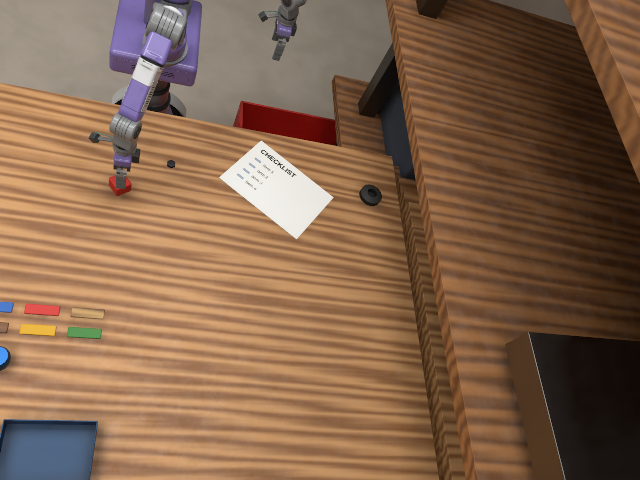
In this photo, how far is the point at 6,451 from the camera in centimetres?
137.0

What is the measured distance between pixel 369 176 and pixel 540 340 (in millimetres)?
1037

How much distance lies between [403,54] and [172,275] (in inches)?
44.90

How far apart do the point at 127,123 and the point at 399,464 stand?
1.297 metres

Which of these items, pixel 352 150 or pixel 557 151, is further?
pixel 352 150

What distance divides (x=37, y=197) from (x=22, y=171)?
0.107 metres

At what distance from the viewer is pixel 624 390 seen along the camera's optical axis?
143.6 cm

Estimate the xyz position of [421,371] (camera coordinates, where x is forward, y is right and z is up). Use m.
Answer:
(1.883, 0.348, -0.451)

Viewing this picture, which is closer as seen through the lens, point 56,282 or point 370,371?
point 56,282

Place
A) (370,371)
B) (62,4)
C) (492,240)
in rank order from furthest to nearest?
(62,4)
(370,371)
(492,240)

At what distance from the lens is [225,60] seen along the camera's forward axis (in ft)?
11.079

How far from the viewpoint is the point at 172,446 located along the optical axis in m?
1.506

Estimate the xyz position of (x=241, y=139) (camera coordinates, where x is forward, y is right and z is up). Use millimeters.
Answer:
(2109, -301, 386)

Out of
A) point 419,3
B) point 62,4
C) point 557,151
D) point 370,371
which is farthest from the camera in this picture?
point 62,4

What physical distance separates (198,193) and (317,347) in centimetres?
67.5

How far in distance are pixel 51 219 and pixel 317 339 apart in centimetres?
91.8

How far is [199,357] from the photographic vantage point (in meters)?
1.649

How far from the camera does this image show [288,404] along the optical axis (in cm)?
167.2

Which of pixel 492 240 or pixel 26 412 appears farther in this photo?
pixel 492 240

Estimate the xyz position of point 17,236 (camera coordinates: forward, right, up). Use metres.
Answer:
(1.641, -0.903, 0.010)

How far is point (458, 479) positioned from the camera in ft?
5.723

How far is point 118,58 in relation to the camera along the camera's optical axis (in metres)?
1.911

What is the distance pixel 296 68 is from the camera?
11.670ft
